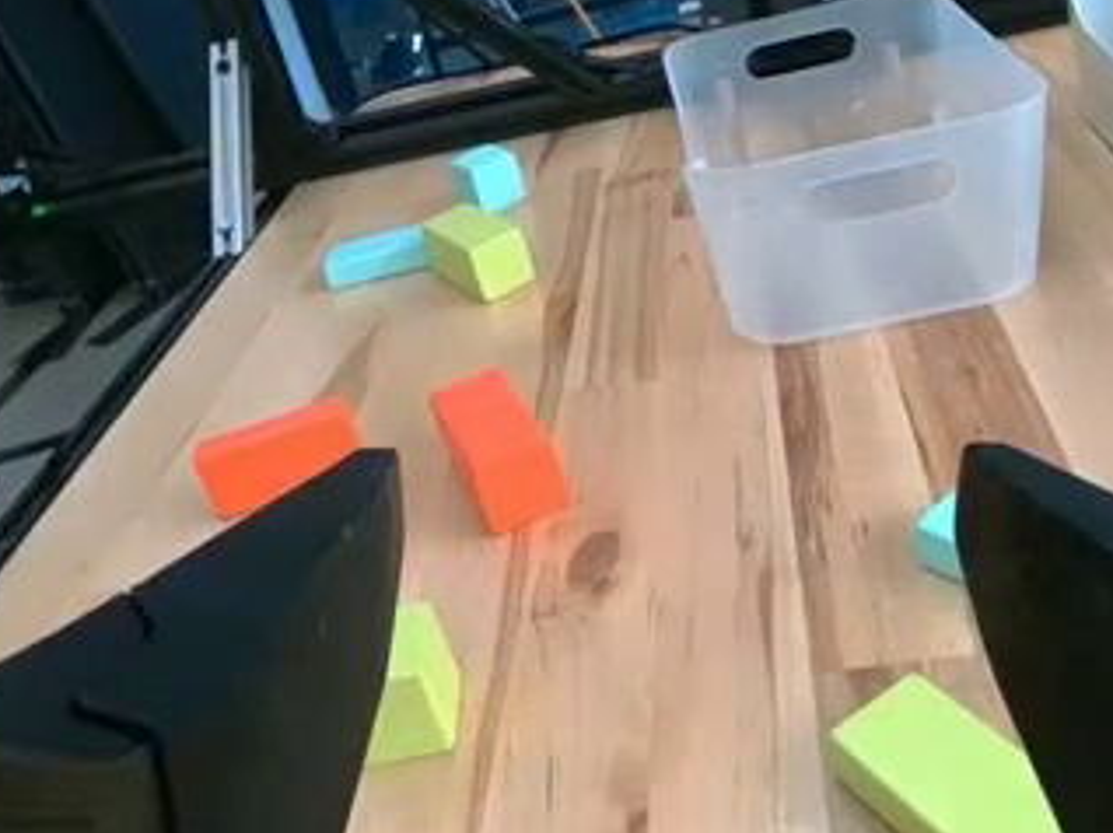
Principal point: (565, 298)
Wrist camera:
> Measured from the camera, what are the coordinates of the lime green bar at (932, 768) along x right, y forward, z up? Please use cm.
7.9, 26.1, -10.9
